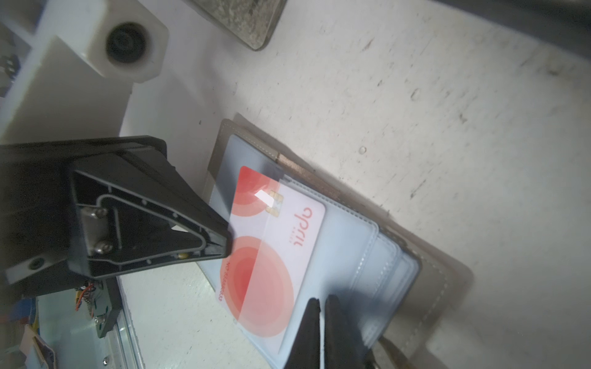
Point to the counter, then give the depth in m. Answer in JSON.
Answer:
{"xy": [416, 95], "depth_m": 0.083}

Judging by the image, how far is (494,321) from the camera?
6.9 cm

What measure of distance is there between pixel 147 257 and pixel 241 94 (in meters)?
0.113

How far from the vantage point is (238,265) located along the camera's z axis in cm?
12.4

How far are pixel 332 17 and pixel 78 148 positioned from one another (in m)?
0.149

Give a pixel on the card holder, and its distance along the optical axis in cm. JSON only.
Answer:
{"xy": [448, 287], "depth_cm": 7.6}

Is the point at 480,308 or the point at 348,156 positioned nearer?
the point at 480,308

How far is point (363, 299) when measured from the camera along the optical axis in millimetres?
88

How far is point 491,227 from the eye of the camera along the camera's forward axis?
7.0 centimetres

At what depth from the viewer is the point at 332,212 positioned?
0.094m

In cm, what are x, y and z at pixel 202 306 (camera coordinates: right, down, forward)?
(-8.9, 8.4, 16.3)

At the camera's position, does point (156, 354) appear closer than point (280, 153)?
No

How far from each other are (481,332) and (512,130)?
2.55 inches

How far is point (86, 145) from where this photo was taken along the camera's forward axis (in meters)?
0.114

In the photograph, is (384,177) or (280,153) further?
(280,153)

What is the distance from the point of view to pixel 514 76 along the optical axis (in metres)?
0.068

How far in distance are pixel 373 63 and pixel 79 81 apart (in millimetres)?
148

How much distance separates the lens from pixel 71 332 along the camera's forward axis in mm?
378

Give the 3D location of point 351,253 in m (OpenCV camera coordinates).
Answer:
(0.016, 0.024, 0.090)
